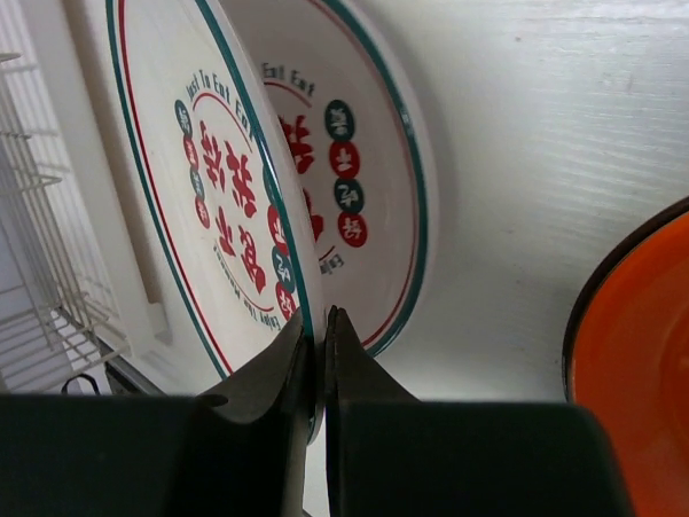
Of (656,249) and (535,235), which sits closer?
(656,249)

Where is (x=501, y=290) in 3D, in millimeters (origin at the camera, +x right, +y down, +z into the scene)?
(65, 13, 186)

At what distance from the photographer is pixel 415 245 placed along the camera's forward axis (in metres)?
0.172

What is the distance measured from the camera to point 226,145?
0.607 ft

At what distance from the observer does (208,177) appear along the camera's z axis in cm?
21.1

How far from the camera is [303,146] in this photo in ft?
0.707

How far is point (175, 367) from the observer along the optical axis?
470 mm

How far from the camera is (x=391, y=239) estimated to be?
0.655 feet

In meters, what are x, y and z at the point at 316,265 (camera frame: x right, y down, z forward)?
(-0.008, 0.002, 0.123)

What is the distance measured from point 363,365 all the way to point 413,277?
88 millimetres

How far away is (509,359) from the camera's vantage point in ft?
0.640

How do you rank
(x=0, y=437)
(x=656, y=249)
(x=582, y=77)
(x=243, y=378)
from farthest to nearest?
(x=582, y=77), (x=656, y=249), (x=243, y=378), (x=0, y=437)

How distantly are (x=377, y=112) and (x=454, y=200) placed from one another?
4.7 centimetres

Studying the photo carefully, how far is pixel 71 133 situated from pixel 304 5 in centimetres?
25.6

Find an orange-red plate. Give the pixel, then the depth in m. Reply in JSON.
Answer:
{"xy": [650, 363], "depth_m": 0.139}

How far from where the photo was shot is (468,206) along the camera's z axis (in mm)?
183

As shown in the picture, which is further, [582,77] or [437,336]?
[437,336]
